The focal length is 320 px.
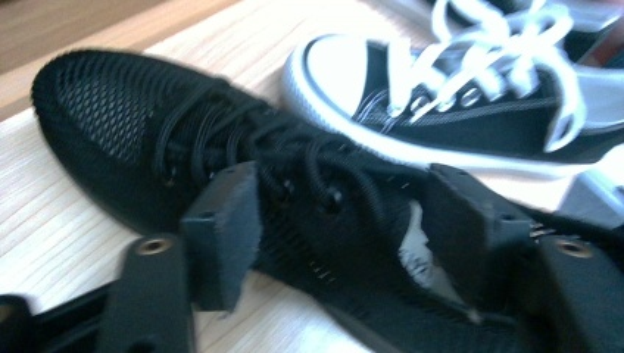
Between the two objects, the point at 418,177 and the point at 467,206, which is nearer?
the point at 467,206

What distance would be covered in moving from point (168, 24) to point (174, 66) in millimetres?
96

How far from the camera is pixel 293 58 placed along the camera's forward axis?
20.3 cm

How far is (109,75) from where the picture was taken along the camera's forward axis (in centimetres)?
15.9

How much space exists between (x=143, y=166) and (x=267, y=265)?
0.07m

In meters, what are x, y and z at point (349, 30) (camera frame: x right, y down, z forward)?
(0.032, -0.127, 0.276)

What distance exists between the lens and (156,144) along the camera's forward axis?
5.40 inches

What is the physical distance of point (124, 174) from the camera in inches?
5.93

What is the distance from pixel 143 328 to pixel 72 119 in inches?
5.69

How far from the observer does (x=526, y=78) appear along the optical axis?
7.59 inches

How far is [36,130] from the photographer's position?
195mm

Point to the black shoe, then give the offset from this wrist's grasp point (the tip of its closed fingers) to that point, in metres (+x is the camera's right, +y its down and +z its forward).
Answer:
(186,131), offset (-0.064, -0.027, 0.025)

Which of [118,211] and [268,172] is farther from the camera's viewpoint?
[118,211]

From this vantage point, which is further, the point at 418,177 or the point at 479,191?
the point at 418,177

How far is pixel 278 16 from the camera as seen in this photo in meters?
0.27

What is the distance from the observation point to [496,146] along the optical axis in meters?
0.22

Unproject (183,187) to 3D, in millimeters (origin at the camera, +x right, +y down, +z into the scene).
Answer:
(-56, 5, 139)
